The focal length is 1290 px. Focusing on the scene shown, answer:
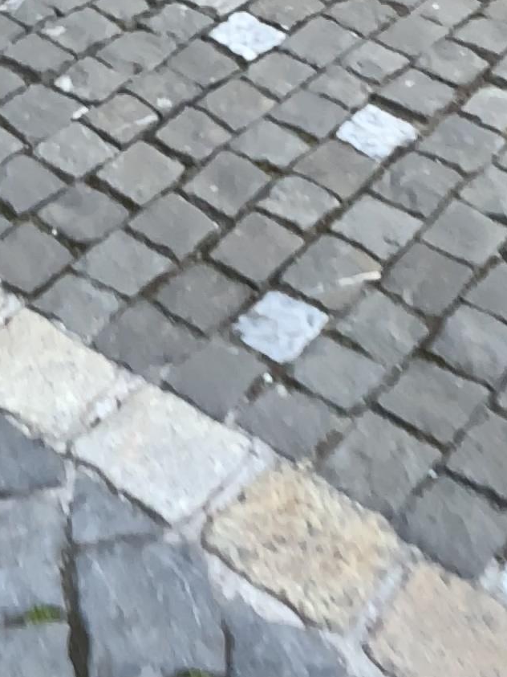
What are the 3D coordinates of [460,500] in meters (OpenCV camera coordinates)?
(0.24, 0.19, 1.55)

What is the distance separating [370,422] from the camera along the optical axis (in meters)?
1.63

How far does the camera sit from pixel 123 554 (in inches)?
59.1

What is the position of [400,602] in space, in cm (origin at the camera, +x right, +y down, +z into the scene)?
(16, 28, 146)

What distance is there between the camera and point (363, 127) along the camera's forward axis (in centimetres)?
199

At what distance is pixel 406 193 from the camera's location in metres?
1.89

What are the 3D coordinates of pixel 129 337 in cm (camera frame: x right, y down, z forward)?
(-16, 0, 172)

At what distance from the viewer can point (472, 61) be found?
2103 millimetres

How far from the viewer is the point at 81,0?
7.35 ft

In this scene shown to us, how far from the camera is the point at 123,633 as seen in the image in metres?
1.43

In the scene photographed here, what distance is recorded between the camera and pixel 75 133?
1.99 meters

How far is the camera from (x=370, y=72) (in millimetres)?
2087
